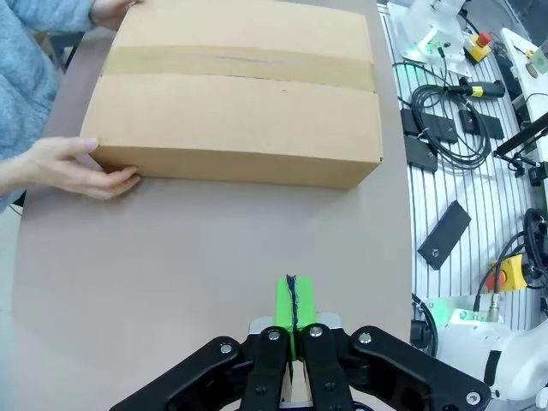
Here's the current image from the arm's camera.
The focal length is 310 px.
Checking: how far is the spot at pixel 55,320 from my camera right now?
Looks like 343 millimetres.
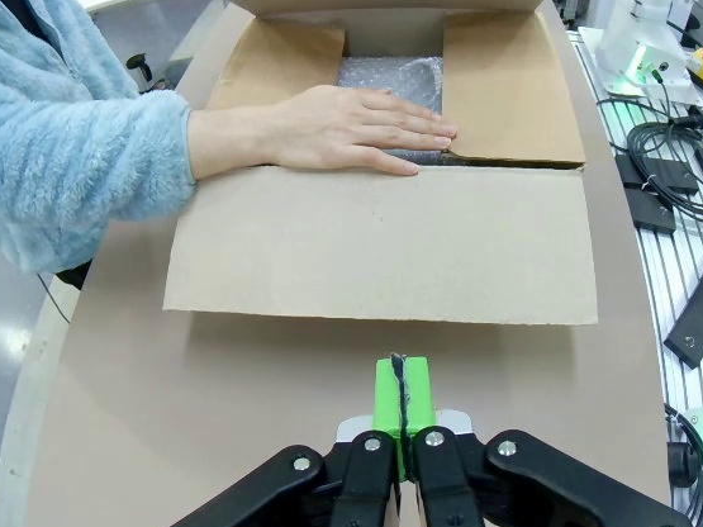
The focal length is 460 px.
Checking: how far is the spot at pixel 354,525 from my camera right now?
Looks like 81 millimetres.
